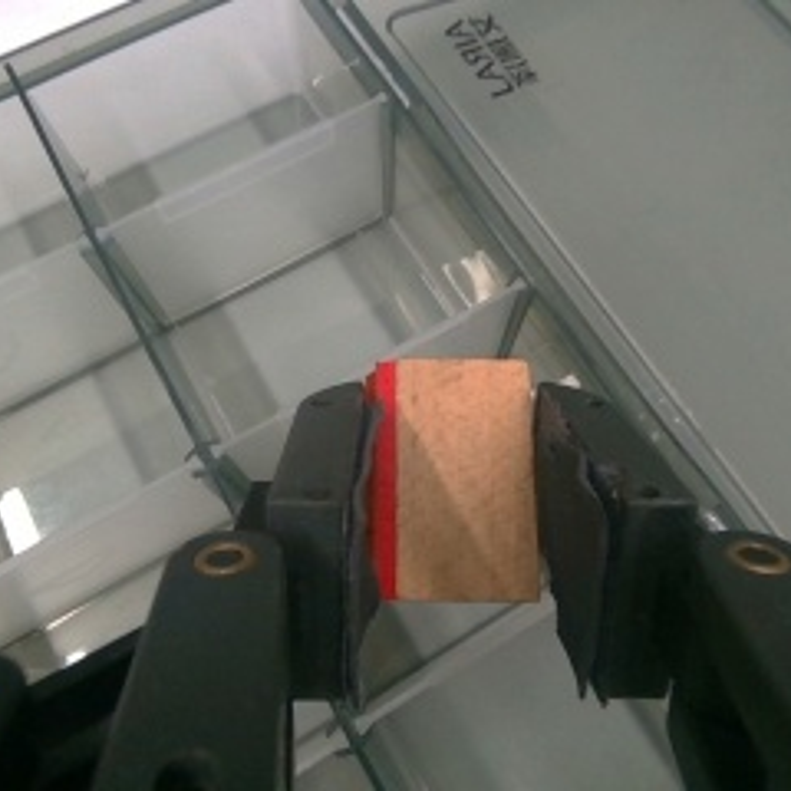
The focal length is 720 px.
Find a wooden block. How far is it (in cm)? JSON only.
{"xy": [453, 512], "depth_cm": 9.1}
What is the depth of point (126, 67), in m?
0.158
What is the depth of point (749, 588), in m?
0.064
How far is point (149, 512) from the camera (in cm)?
12.4
